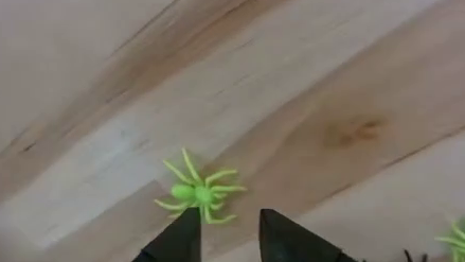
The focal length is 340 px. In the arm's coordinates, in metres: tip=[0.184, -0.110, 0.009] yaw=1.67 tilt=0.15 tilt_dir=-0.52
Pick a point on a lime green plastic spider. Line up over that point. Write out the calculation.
Lime green plastic spider: at (198, 193)
Where the gripper would land: (232, 190)
Error right in the image ≈ -0.013 m
Error up in the image ≈ -0.002 m
Image right, in the arm's axes = (cos(yaw), sin(yaw)) = (cos(1.67), sin(1.67)) = (-0.099, 0.995)
Image up, in the arm's axes = (-sin(yaw), cos(yaw)) = (-0.995, -0.099)
Move = error right · image right + error up · image up = -0.013 · (-0.099, 0.995) + (-0.002) · (-0.995, -0.099) = (0.003, -0.013) m
Goal = tip + move = (0.184, -0.110) + (0.003, -0.013) = (0.187, -0.123) m
Distance to move = √(0.003² + (-0.013)²) = 0.013 m
Already lined up (within 0.02 m)? 0.013 < 0.02, so yes
